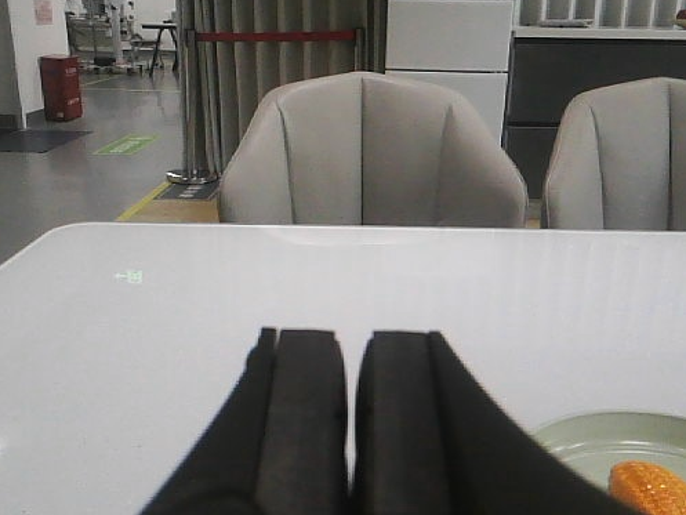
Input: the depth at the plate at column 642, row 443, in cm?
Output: That's 43.3 centimeters.
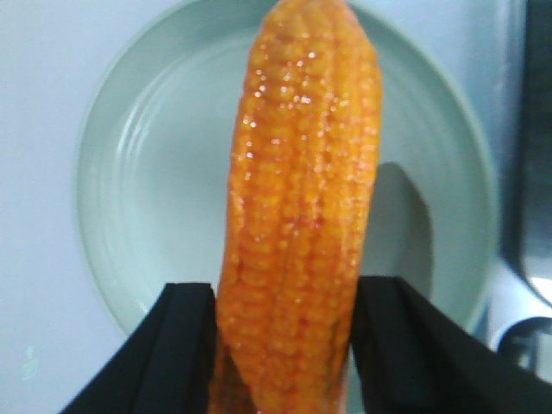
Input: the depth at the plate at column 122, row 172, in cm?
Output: That's 22.9 centimeters.
